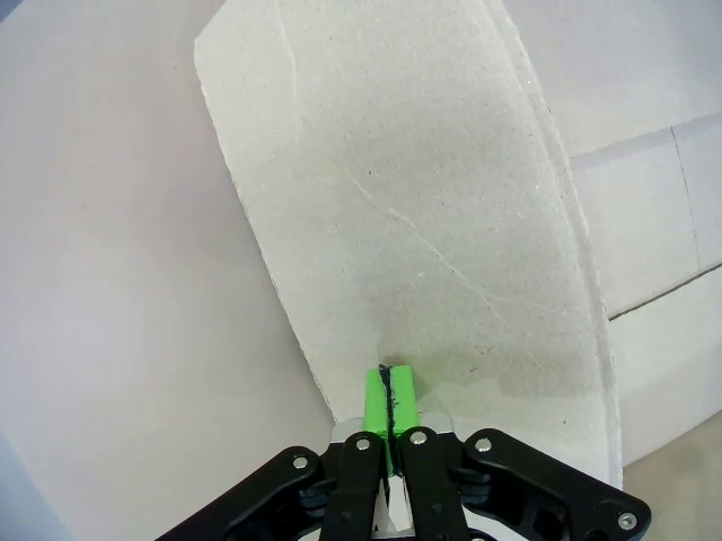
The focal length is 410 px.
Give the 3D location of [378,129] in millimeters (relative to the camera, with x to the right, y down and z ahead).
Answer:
(6, -48, 127)

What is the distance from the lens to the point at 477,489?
3.69 inches

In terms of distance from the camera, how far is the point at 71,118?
0.206m

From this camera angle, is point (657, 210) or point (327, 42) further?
point (657, 210)

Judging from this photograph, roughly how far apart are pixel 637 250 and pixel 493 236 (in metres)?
0.142

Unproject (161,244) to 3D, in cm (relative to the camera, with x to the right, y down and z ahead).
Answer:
(-11.5, -1.8, 21.9)

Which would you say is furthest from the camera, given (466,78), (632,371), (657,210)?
(632,371)

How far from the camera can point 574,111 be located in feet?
0.599

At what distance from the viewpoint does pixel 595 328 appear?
0.111 metres

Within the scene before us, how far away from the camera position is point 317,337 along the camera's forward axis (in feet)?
0.593

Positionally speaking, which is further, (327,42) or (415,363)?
(415,363)

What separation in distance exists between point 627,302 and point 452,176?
0.161 metres

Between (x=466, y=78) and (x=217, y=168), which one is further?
(x=217, y=168)

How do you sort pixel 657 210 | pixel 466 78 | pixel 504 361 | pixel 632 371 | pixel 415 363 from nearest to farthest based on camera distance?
pixel 466 78, pixel 504 361, pixel 415 363, pixel 657 210, pixel 632 371

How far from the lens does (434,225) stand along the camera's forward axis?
0.129m

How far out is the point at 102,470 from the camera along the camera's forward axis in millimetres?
266

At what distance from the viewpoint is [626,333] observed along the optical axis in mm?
206

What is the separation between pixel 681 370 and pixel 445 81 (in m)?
0.249

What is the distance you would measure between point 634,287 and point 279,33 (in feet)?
0.740

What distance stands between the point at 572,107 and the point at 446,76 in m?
0.119

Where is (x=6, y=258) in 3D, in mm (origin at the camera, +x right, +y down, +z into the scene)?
(-276, -13, 233)

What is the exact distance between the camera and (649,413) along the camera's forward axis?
21.6 cm

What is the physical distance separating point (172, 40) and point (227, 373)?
20.3 cm
